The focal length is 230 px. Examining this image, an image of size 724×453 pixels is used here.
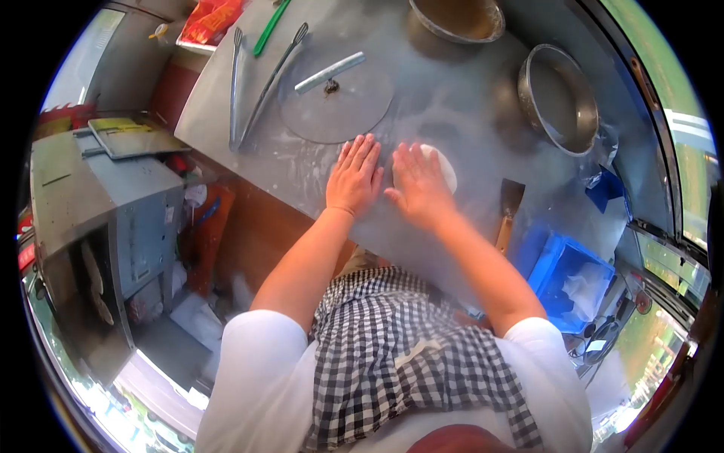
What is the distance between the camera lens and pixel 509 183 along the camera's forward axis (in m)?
0.467

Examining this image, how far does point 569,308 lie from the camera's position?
1.985 ft

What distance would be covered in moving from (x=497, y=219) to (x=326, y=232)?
39.3cm

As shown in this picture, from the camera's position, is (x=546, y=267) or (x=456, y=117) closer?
(x=456, y=117)

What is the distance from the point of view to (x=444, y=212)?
1.288 ft

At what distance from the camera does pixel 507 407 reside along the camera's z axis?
0.137 m

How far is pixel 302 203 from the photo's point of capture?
486mm

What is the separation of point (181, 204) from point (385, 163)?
3.181 feet

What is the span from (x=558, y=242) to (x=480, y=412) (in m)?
0.541

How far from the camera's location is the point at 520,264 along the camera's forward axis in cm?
53.8

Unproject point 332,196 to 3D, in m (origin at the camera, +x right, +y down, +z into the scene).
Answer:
(-0.077, -0.086, 0.448)

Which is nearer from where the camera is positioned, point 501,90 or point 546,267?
point 501,90

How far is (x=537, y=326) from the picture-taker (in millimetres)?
246

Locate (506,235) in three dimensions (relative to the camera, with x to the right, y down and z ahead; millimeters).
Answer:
(334, -10, 504)

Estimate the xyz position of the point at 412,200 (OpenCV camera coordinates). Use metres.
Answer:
(0.076, -0.072, 0.418)

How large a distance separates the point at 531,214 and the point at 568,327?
554 mm

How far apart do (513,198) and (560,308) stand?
51.1 cm

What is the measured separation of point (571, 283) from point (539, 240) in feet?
0.949

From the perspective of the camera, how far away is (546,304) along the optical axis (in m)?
0.604

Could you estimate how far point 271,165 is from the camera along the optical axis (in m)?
0.460
